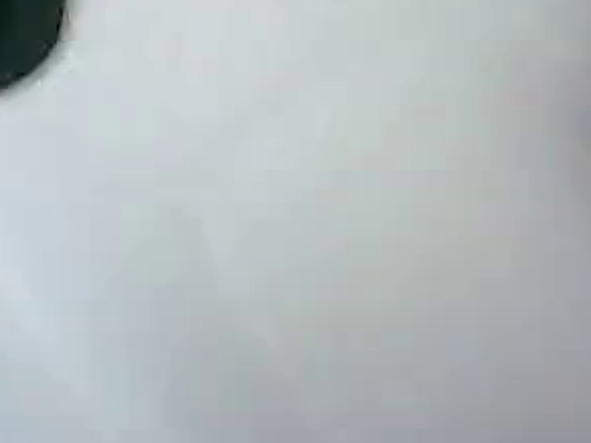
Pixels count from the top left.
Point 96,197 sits 10.1 centimeters from the camera.
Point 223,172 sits 10.5 centimeters from the camera.
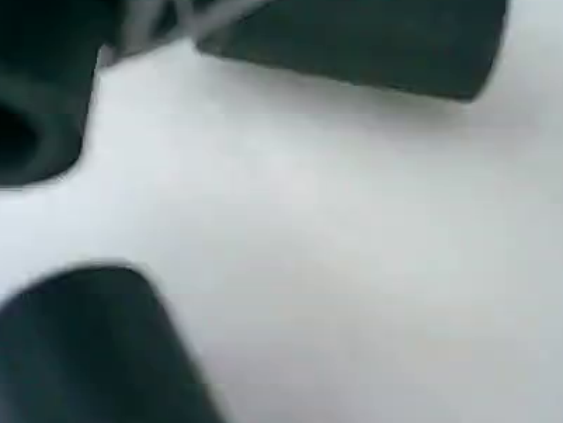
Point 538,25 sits 8.1 centimeters from the camera.
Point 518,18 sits 8.1 centimeters from the camera.
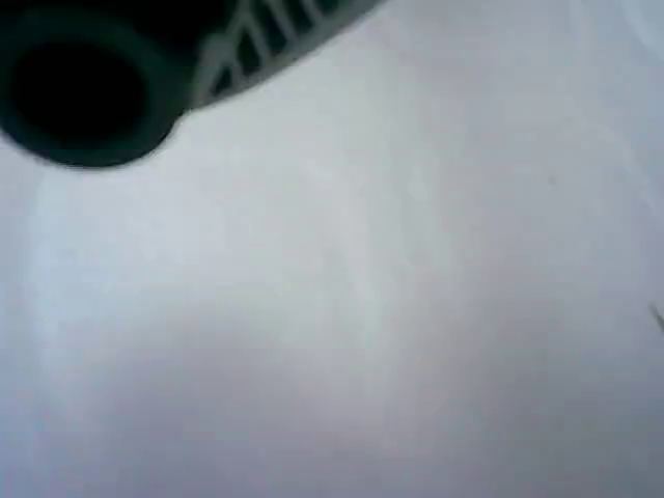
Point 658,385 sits 9.3 centimeters from the camera.
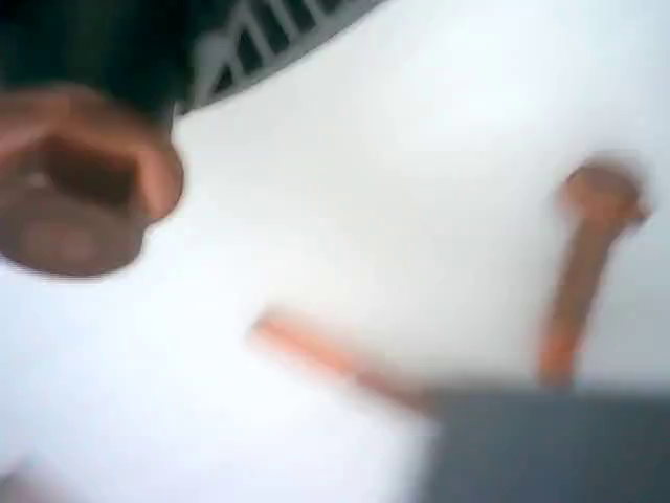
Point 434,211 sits 16.4 centimeters from the camera.
